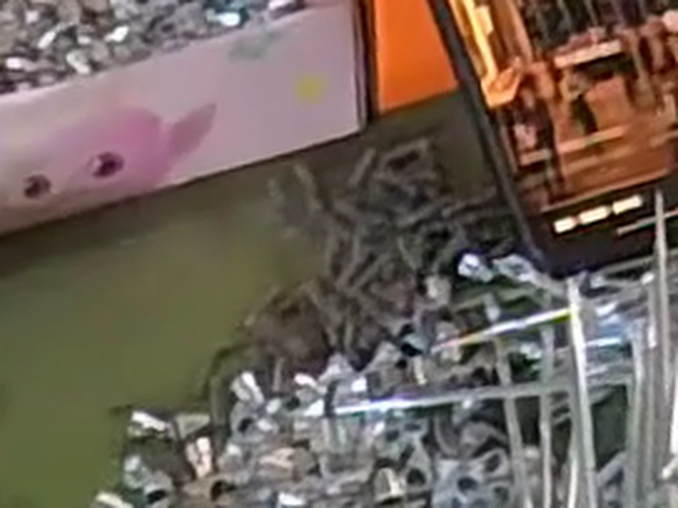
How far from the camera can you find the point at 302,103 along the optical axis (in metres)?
0.468

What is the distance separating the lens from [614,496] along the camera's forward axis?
37.1cm

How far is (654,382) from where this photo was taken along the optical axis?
0.381 meters

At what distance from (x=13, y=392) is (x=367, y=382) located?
0.093 metres

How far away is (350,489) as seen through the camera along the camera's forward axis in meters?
0.388

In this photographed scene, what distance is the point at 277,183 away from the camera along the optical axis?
0.463 metres

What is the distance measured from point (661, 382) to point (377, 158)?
0.130 m

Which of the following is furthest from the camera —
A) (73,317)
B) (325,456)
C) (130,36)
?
(130,36)

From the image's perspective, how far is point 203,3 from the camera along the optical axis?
50.4 cm

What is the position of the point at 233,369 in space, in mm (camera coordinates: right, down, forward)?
(-28, 31, 421)

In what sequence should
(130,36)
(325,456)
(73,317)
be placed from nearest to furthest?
(325,456), (73,317), (130,36)

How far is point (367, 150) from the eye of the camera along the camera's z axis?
47.6cm

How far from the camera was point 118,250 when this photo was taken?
0.461 metres

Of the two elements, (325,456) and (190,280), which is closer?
(325,456)

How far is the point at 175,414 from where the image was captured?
41.2cm

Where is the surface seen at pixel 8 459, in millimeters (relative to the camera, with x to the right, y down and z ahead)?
(-83, 52, 407)

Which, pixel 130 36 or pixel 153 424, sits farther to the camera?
pixel 130 36

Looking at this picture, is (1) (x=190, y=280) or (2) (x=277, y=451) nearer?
(2) (x=277, y=451)

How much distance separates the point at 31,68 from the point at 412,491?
0.640 feet

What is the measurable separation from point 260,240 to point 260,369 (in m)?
0.049

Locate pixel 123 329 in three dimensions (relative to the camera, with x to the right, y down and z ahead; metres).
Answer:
(-0.059, 0.021, 0.435)

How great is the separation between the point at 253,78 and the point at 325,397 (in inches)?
3.96

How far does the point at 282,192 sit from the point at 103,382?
8.0 cm
